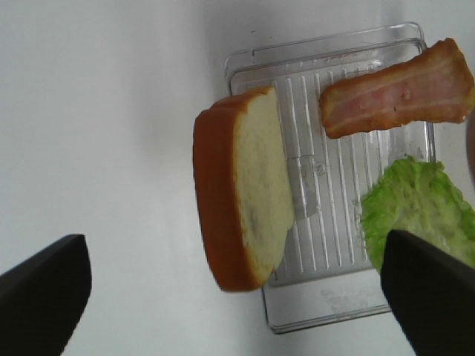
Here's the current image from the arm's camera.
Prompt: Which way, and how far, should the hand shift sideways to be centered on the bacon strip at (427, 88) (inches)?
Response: 5.0 in to the right

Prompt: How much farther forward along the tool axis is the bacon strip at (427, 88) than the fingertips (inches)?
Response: About 5.5 in

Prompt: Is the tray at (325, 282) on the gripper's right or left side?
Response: Right

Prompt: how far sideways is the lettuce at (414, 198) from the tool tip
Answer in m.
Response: 0.134 m to the right

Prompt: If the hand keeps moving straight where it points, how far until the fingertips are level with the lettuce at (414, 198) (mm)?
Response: About 142 mm

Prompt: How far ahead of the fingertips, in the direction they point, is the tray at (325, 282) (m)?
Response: About 0.156 m

